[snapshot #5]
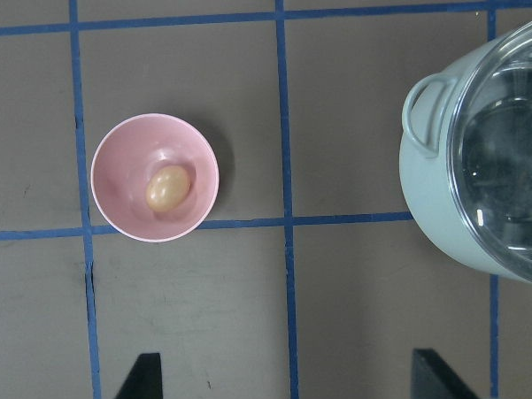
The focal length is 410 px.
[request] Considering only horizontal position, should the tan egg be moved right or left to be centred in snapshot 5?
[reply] right
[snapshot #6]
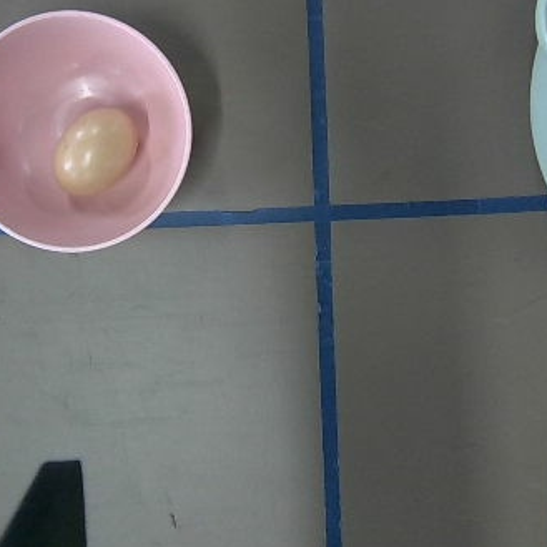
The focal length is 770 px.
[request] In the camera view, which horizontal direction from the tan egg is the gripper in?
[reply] right
